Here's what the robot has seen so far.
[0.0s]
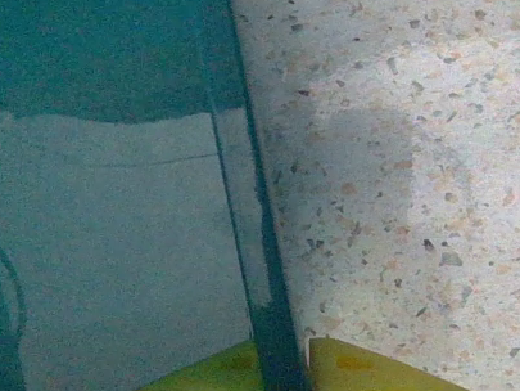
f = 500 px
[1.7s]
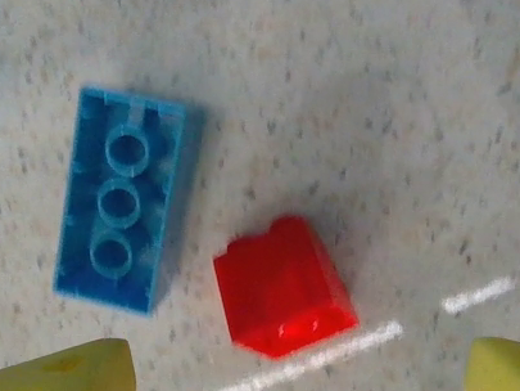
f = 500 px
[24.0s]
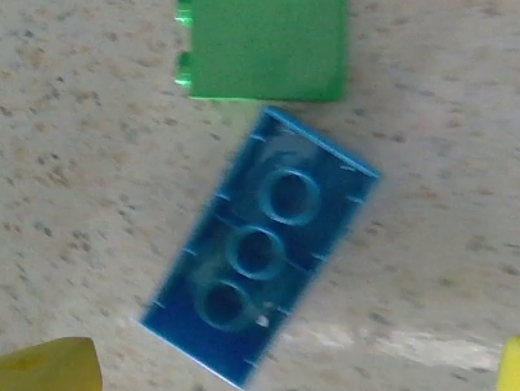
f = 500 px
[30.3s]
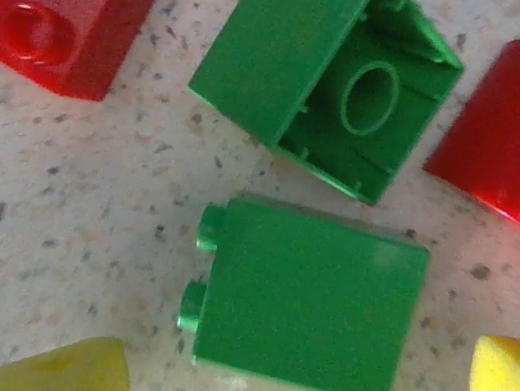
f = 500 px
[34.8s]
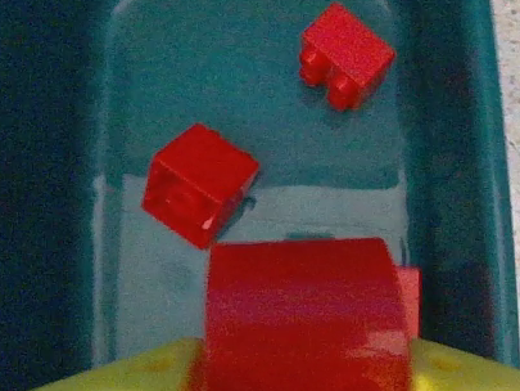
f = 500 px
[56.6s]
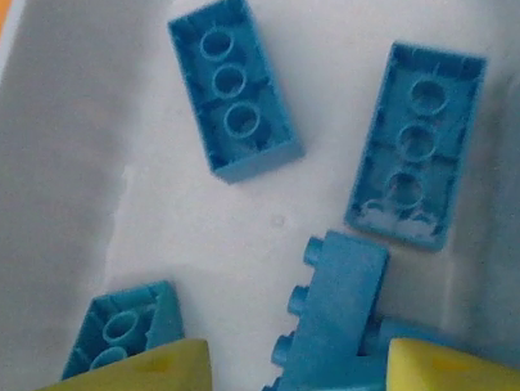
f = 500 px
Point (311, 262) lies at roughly one hundred fifty-seven millimetres from the camera.
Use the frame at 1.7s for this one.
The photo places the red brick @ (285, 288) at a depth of one hundred forty-five millimetres.
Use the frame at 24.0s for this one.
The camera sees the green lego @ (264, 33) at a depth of one hundred twenty millimetres.
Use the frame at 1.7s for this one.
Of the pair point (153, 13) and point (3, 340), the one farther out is point (3, 340).
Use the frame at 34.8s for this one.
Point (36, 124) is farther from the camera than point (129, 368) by one hundred nine millimetres.
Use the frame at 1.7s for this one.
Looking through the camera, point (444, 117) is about one hundred fifty-two millimetres away.
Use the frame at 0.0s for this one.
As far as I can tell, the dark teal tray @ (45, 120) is one hundred forty millimetres from the camera.
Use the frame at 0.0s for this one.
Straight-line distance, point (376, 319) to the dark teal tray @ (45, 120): one hundred five millimetres.
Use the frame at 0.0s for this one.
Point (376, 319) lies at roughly one hundred thirty-six millimetres from the camera.
